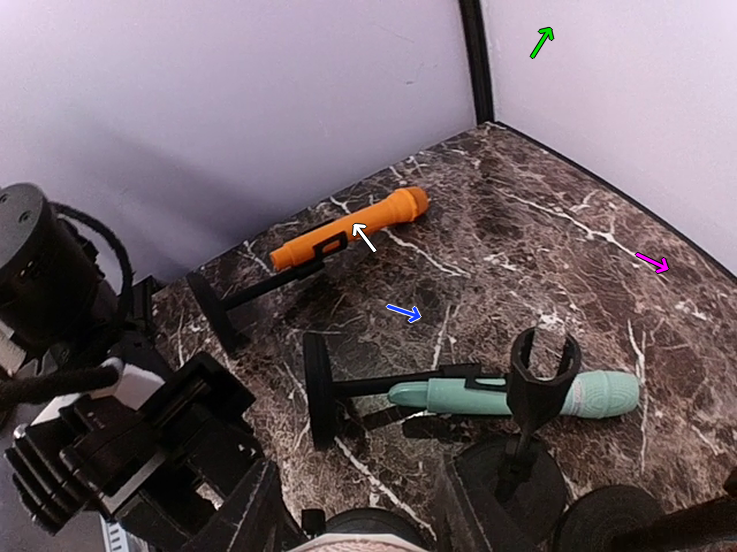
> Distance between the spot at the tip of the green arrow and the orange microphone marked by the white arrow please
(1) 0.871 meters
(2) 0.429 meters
2
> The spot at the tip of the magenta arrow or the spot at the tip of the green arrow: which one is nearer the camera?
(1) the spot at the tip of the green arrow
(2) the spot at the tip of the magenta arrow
2
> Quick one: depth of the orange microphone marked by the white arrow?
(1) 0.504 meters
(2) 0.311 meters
1
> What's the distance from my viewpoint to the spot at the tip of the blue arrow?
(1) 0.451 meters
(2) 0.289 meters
1
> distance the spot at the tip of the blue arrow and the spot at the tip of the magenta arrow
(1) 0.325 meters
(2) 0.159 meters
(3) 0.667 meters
1
